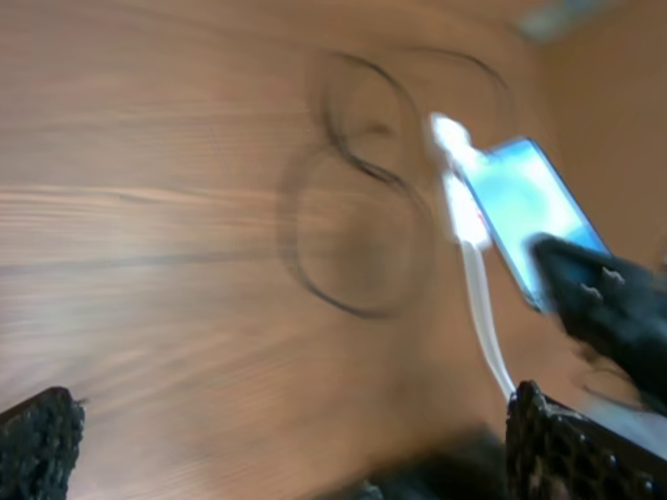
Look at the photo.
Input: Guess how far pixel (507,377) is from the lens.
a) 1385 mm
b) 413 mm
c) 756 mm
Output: c
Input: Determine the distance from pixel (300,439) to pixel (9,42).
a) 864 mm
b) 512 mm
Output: b
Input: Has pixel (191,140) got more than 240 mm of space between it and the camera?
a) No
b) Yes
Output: b
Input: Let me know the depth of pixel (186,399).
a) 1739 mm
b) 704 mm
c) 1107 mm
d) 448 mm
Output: d
